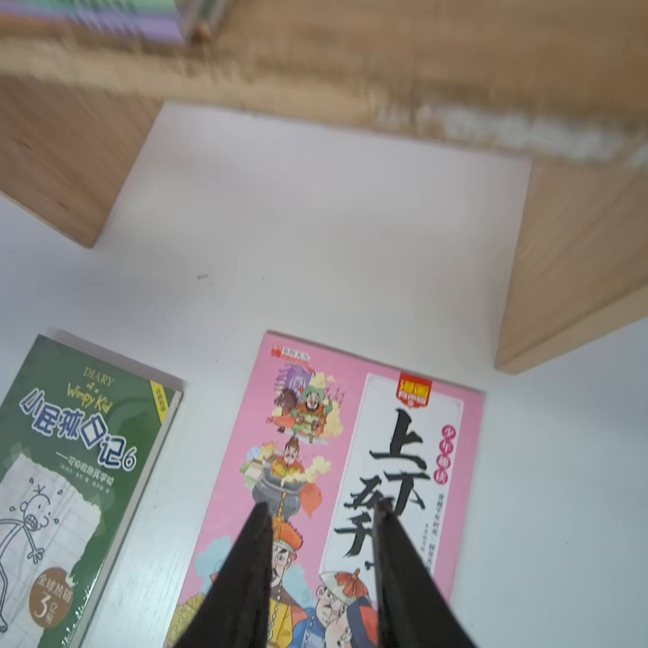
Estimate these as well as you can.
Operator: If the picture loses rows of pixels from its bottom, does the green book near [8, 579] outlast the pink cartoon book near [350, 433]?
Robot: No.
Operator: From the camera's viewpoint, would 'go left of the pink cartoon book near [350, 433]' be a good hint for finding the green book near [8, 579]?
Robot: Yes.
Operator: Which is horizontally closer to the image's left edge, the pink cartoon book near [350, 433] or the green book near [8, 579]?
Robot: The green book.
